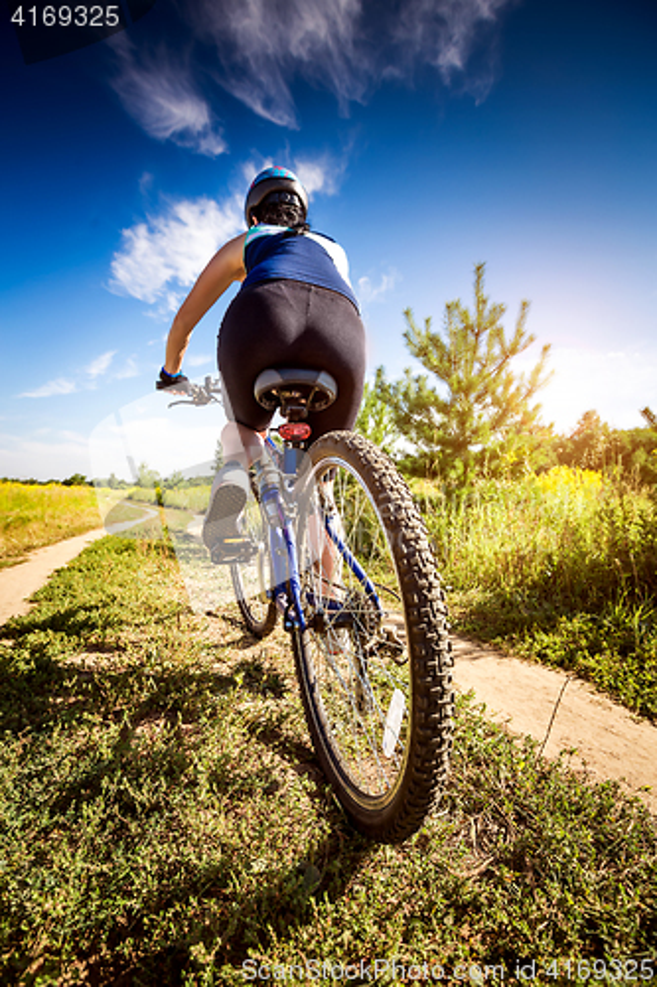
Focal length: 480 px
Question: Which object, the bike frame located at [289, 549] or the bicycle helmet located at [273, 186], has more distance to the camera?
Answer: The bicycle helmet is farther.

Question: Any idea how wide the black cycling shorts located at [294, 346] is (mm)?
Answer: About 392 millimetres across.

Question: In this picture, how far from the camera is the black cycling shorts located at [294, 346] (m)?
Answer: About 1.250 metres from the camera.

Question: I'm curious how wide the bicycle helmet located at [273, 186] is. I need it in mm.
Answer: Maybe 195 millimetres.

